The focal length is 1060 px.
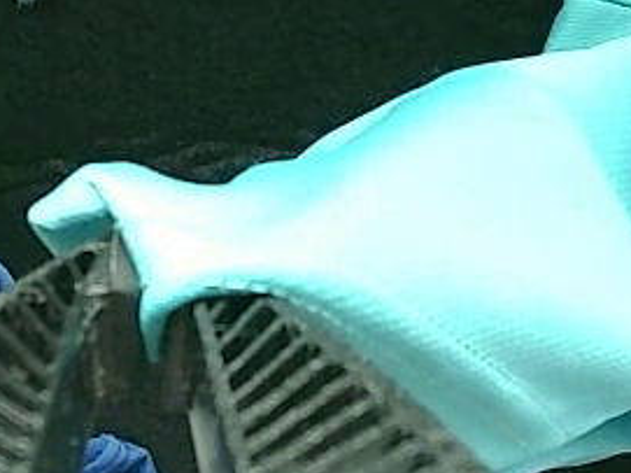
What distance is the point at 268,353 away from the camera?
10.6 cm

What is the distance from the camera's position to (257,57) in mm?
287

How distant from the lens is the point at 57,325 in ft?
0.360

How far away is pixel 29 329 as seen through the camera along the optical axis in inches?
4.19

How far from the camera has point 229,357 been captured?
109mm

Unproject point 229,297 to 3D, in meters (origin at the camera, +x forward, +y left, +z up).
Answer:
(0.118, 0.009, -0.007)

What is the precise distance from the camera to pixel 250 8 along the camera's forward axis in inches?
11.28

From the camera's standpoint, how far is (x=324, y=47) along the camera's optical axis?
28.2 cm

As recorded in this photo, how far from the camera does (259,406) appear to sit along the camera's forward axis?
0.099 m

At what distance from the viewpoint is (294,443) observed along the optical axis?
94mm
